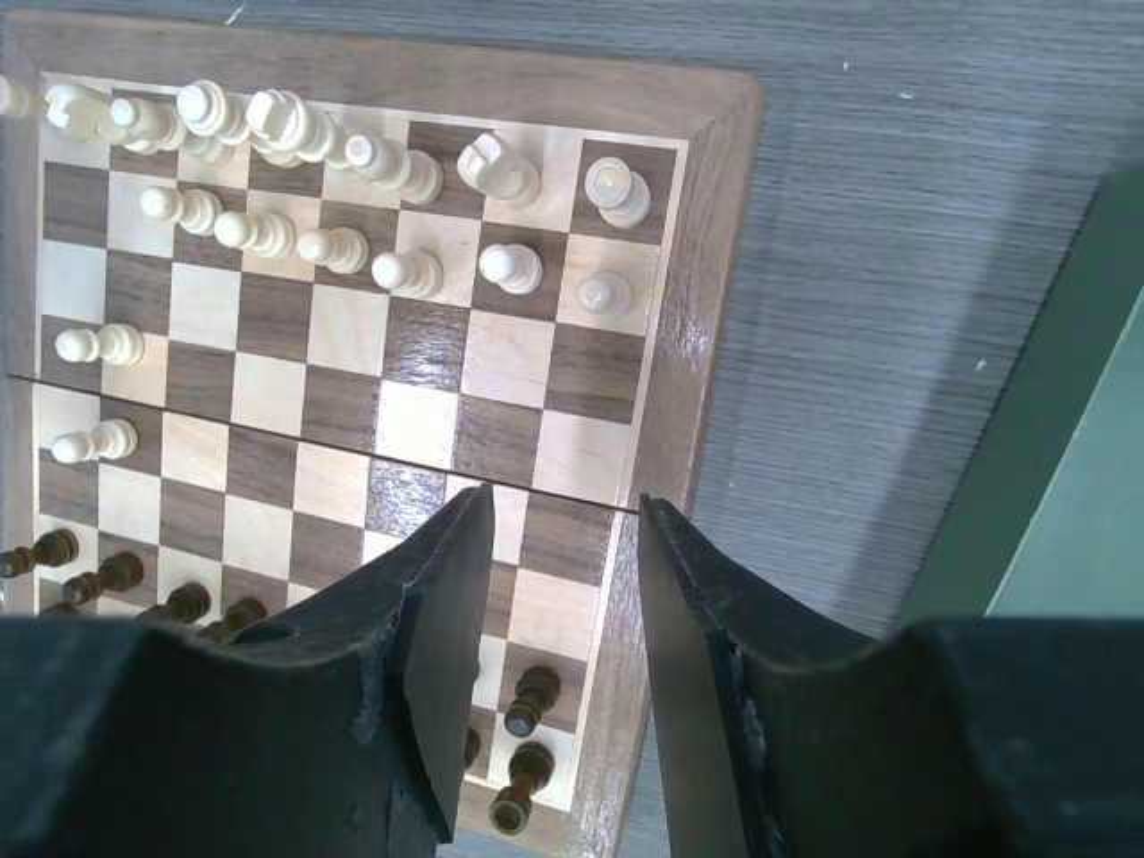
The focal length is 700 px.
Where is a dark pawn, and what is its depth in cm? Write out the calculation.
Position in the image: (538, 689)
Edge pixels: (514, 736), (548, 668)
Size in the image = sqrt((548 - 514)^2 + (736 - 668)^2) = 76 px
True size: about 2.8 cm
Distance = focal length * true size / size in the image = 700 * 2.8 / 76 = 25.8 cm
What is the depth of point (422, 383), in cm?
24.8
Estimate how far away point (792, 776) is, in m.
0.055
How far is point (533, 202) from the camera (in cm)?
23.0
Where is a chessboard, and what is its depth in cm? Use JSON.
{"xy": [311, 410], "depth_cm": 25.9}
